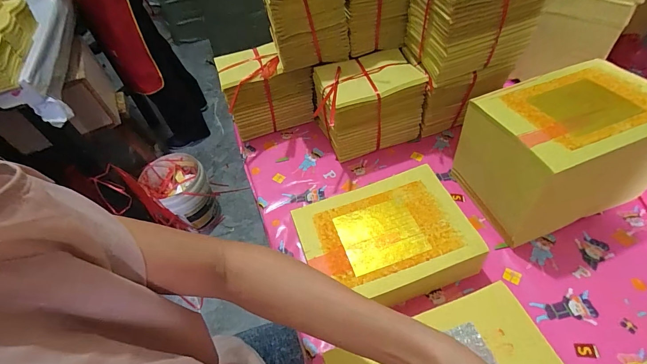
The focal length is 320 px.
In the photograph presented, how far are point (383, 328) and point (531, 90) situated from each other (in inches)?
15.80

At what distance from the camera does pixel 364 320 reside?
10.18 inches

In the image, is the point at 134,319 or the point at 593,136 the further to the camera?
the point at 593,136

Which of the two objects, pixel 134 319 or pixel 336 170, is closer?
pixel 134 319

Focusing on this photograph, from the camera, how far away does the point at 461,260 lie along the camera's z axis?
41.2 cm

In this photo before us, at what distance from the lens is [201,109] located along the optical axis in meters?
1.911

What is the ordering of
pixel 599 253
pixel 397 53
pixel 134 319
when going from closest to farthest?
pixel 134 319 → pixel 599 253 → pixel 397 53

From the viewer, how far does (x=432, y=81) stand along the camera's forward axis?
1.735 ft

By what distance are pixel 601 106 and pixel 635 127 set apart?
0.152 ft

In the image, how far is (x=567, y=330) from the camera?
0.404 metres

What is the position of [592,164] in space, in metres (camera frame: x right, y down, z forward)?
(0.346, -0.022, 0.417)

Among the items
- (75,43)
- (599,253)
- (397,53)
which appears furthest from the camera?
(75,43)

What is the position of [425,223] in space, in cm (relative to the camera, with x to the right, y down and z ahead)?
(14.2, 5.8, 45.1)

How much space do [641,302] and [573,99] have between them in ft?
0.908

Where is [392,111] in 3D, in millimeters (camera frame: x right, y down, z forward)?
(117, -120, 555)

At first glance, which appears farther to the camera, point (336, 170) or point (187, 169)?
point (187, 169)

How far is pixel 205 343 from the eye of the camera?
0.340 metres

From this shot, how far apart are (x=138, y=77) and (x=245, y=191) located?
0.691m

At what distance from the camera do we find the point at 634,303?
41.9 centimetres

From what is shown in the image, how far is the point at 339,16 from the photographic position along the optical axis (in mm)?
520

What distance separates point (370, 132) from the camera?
0.577 meters

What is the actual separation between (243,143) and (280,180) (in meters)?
0.125

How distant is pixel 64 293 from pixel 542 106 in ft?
1.739
